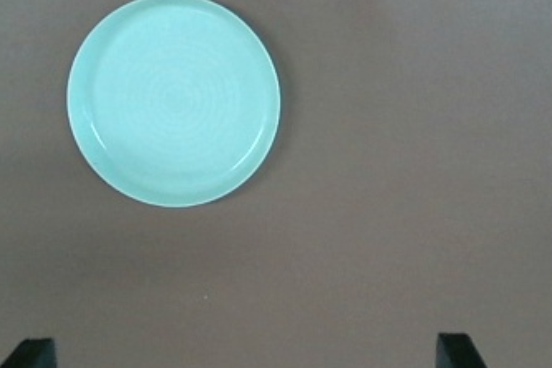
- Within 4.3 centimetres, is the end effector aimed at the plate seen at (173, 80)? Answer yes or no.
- No.
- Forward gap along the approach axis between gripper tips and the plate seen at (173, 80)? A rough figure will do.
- 16 inches.
